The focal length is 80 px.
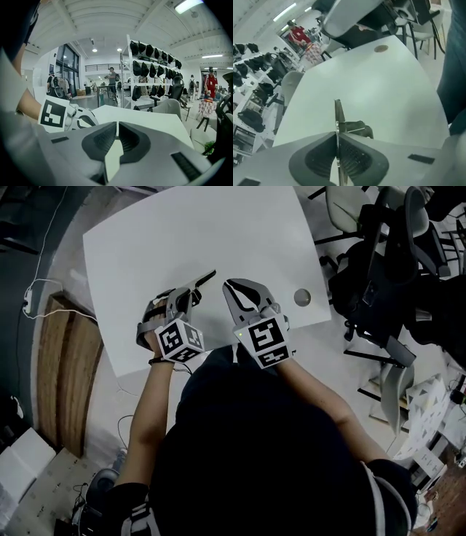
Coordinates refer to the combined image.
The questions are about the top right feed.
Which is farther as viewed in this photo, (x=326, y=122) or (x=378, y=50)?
(x=378, y=50)

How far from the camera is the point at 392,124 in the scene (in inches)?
6.87

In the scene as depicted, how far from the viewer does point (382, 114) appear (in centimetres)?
19.6

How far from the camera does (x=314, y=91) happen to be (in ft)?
1.19

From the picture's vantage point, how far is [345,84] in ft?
1.00

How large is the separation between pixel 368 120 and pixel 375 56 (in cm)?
25.4

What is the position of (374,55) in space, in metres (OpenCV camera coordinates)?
(0.107, -0.153, 0.319)

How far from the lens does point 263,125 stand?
0.48 meters

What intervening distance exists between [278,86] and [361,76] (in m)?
1.65

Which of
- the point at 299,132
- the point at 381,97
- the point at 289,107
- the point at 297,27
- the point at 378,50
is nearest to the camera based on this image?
the point at 381,97

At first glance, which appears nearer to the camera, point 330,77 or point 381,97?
point 381,97

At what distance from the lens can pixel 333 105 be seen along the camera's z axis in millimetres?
273

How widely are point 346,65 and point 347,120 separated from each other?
0.802 feet

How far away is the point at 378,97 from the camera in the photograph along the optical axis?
0.22 meters

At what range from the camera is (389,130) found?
169 mm

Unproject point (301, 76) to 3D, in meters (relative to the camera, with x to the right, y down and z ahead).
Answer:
(-0.602, -0.210, 0.895)

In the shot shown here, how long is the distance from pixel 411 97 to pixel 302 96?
1.489 feet
